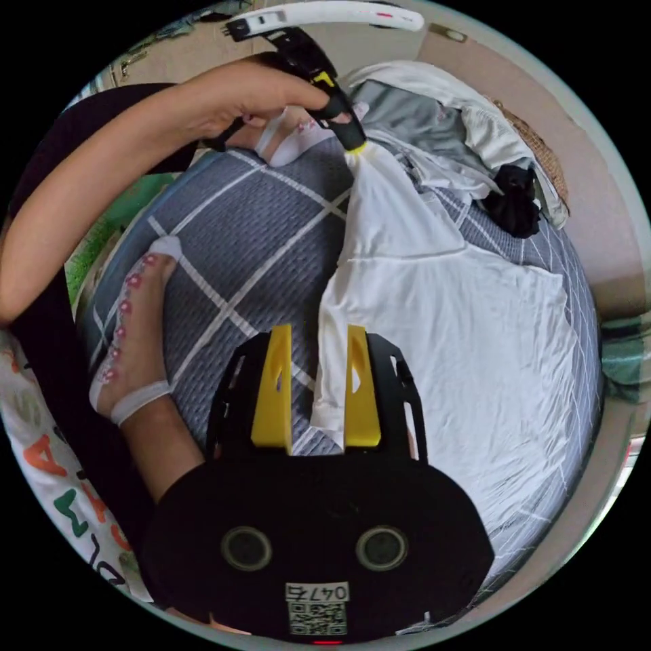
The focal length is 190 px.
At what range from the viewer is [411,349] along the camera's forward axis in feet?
0.649

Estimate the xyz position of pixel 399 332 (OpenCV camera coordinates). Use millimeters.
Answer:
(78, 3, 198)

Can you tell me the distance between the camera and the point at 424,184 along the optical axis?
25.2 cm

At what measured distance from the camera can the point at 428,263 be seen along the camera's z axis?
0.723ft

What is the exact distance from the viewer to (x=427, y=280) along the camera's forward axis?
215 millimetres

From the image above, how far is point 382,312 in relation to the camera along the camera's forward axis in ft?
0.656

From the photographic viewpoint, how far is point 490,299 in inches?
8.97

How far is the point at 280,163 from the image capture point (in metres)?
0.223

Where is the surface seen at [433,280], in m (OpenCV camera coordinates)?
(0.136, -0.063, 0.217)

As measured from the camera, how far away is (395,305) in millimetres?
203

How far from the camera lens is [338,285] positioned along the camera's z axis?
197 mm
